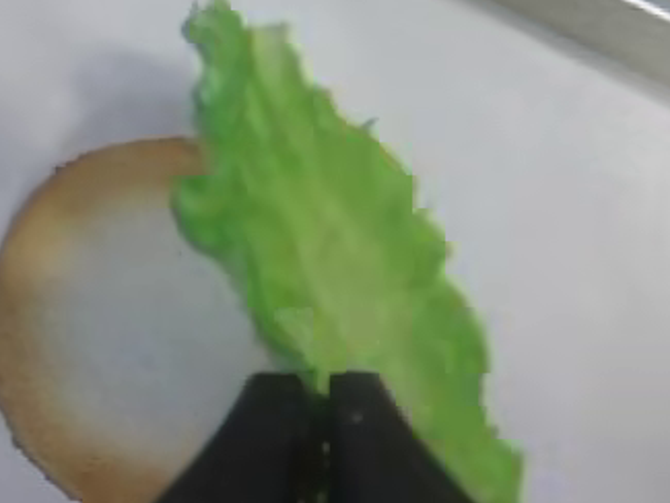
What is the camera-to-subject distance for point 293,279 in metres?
0.152

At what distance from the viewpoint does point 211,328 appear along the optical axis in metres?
0.243

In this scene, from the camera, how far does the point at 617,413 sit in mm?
252

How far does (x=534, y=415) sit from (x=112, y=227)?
115 millimetres

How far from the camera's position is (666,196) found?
24.6cm

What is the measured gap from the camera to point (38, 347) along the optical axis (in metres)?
0.249

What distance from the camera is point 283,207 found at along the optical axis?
156 mm

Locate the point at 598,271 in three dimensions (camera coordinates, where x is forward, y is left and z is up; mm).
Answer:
(250, -65, -5)

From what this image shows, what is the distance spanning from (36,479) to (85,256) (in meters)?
0.068

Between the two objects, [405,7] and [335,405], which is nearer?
[335,405]

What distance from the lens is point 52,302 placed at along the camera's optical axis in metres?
0.248

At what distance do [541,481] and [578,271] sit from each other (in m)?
0.054

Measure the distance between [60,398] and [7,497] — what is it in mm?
43

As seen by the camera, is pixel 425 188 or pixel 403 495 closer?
pixel 403 495

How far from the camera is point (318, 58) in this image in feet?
0.830

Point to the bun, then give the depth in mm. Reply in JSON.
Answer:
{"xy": [118, 339], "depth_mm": 247}

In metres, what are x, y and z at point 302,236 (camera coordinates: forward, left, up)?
(0.155, 0.005, 0.002)
